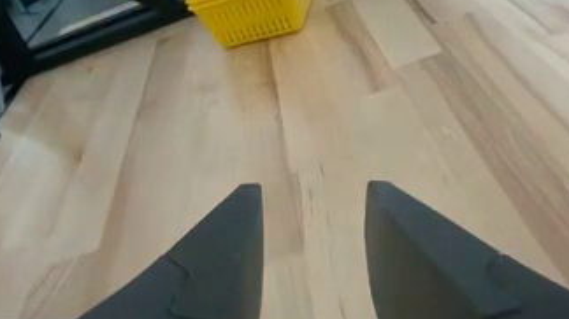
Prompt: Estimate the distance between the camera and pixel x=548, y=298.
(A) 6.6 centimetres
(B) 3.2 centimetres
Response: A

Prompt: Would pixel x=106, y=207 be more than 50 centimetres from the camera in this shot?
(A) Yes
(B) No
Response: B

Prompt: What is the depth value of pixel x=466, y=13?
(A) 47.5 centimetres
(B) 31.6 centimetres
(C) 71.5 centimetres
(D) 107.5 centimetres
Response: A

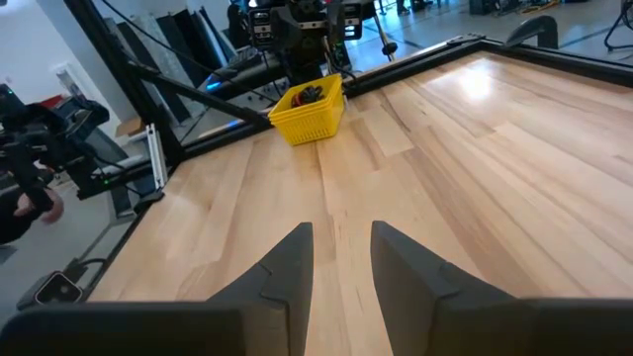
Prompt: Estimate the distance between the camera and pixel x=118, y=266.
(A) 23.7 centimetres
(B) 45.1 centimetres
Response: B

Prompt: Would pixel x=439, y=151 be more than 70 centimetres from the camera in this shot?
(A) No
(B) Yes
Response: A

Prompt: What is the depth value of pixel x=629, y=146?
(A) 46.1 centimetres
(B) 30.0 centimetres
Response: B

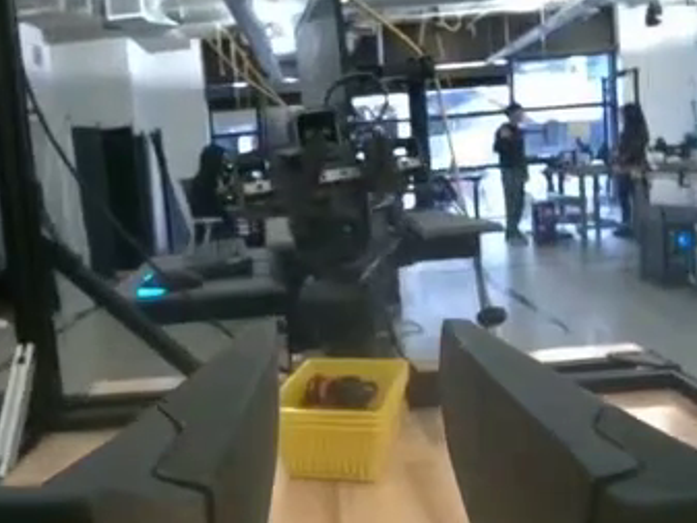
Prompt: Estimate the distance between the camera and pixel x=214, y=125.
(A) 283.3 centimetres
(B) 524.4 centimetres
Response: B

Prompt: Would pixel x=493, y=112 be more than 1000 centimetres from the camera in this shot?
(A) Yes
(B) No
Response: B

Prompt: What is the depth value of pixel x=65, y=58?
(A) 503.7 centimetres
(B) 243.2 centimetres
(C) 117.4 centimetres
(D) 1043.3 centimetres
Response: A

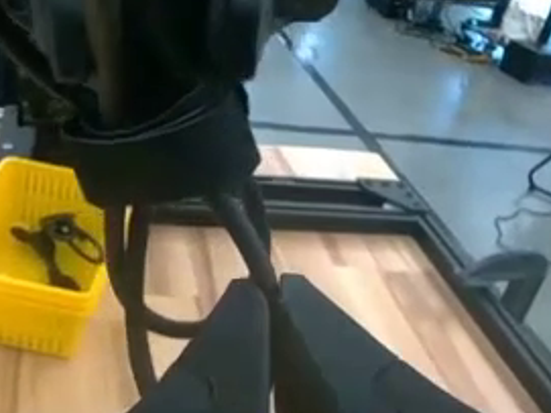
Prompt: Estimate the distance between the camera and pixel x=531, y=102.
(A) 402.6 centimetres
(B) 1894.8 centimetres
(C) 674.7 centimetres
(D) 1130.6 centimetres
Response: A

Prompt: Would pixel x=511, y=64 be more than 200 centimetres from the camera in this shot?
(A) No
(B) Yes
Response: B

Prompt: What is the depth value of pixel x=407, y=70?
(A) 761.2 centimetres
(B) 411.0 centimetres
Response: B

